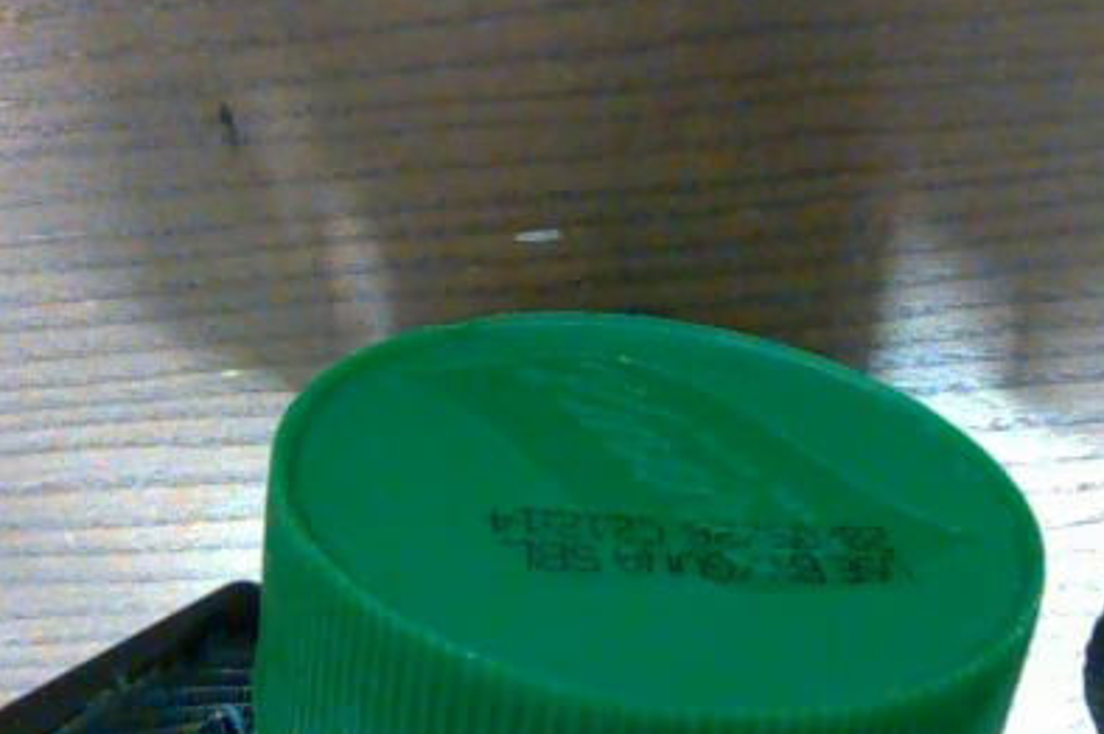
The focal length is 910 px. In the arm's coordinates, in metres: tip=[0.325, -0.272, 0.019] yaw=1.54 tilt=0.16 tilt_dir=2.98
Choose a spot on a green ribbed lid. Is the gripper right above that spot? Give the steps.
Green ribbed lid: at (654, 564)
Where the gripper would land: (665, 513)
Gap right in the picture ≈ -0.001 m
Gap up in the picture ≈ 0.021 m, after correcting for the viewing angle (in raw pixels, the point is below the landing spot)
Picture right, in the arm's axes = (cos(yaw), sin(yaw)) = (cos(1.54), sin(1.54)) = (0.031, 1.000)
Picture up, in the arm's axes = (-sin(yaw), cos(yaw)) = (-1.000, 0.031)
Move = gap right * picture right + gap up * picture up = -0.001 * (0.031, 1.000) + 0.021 * (-1.000, 0.031) = (-0.021, 0.000) m
Target = tip + move = (0.325, -0.272) + (-0.021, 0.000) = (0.304, -0.272) m
Length of the move = sqrt((-0.021)^2 + 0.000^2) = 0.021 m
Lined up (within 0.02 m)? 0.021 >= 0.02, so no
